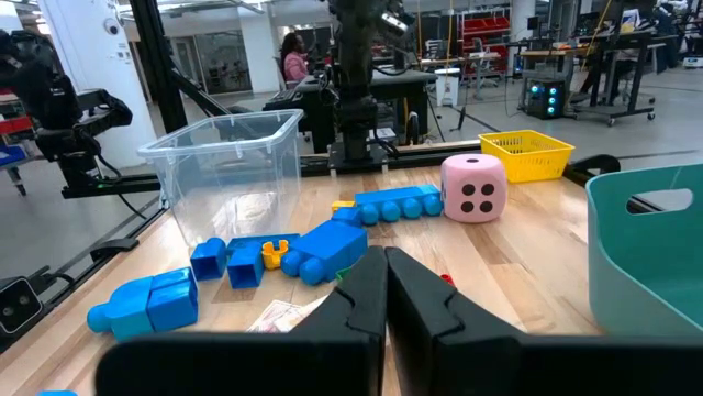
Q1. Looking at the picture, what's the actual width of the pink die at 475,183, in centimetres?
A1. 8.5 centimetres.

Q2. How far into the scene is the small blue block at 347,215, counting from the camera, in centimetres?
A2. 49.2 centimetres.

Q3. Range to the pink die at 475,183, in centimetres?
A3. 47.6 centimetres.

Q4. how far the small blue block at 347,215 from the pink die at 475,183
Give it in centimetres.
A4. 17.7 centimetres.

